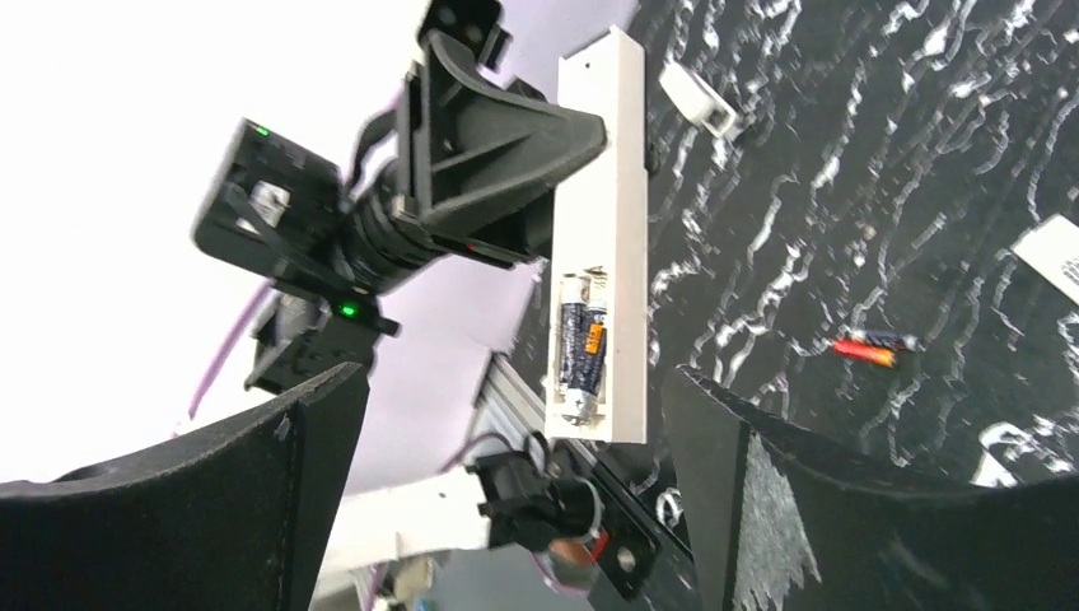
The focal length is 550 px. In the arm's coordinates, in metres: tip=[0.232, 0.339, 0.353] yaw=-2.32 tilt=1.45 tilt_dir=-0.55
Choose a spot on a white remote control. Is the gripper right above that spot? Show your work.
White remote control: at (598, 242)
Spot straight below the gripper: (1015, 478)
Error right in the picture ≈ 0.000 m
Error up in the picture ≈ 0.054 m
Picture right, in the arm's axes = (cos(yaw), sin(yaw)) = (cos(-2.32), sin(-2.32)) = (-0.681, -0.732)
Picture up, in the arm's axes = (-sin(yaw), cos(yaw)) = (0.732, -0.681)
Move = error right × picture right + error up × picture up = 0.000 × (-0.681, -0.732) + 0.054 × (0.732, -0.681) = (0.040, -0.037) m
Target = tip + move = (0.232, 0.339) + (0.040, -0.037) = (0.272, 0.302) m
Length of the move = √(0.040² + (-0.037)²) = 0.054 m
Lined up (within 0.02 m)? 0.054 ≥ 0.02, so no
